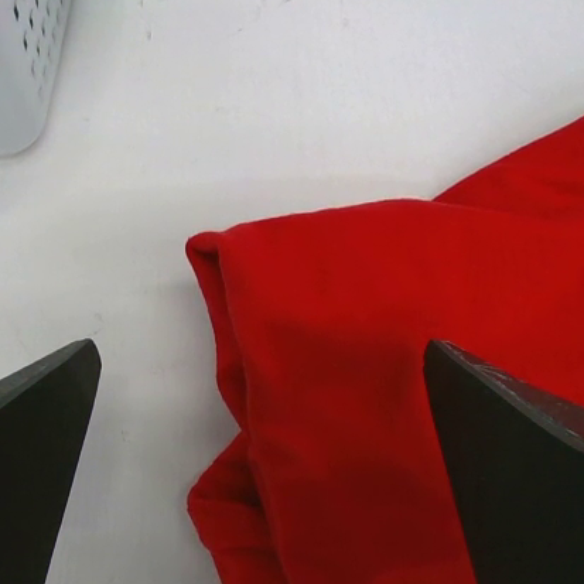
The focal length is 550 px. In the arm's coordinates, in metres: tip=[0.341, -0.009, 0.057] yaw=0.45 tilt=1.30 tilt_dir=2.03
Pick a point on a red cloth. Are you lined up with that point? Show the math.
Red cloth: pixel (515, 296)
Where the gripper would land if lowered vertically: (256, 376)
Offset right in the picture ≈ 0.087 m
Offset up in the picture ≈ 0.029 m
Picture right, in the arm's axes = (cos(yaw), sin(yaw)) = (cos(0.45), sin(0.45)) = (0.900, 0.435)
Picture up, in the arm's axes = (-sin(yaw), cos(yaw)) = (-0.435, 0.900)
Move = offset right × picture right + offset up × picture up = 0.087 × (0.900, 0.435) + 0.029 × (-0.435, 0.900) = (0.066, 0.064) m
New position = tip + move = (0.341, -0.009) + (0.066, 0.064) = (0.407, 0.055) m
Length of the move = √(0.066² + 0.064²) = 0.092 m
Lined up (within 0.02 m)? 0.092 ≥ 0.02, so no
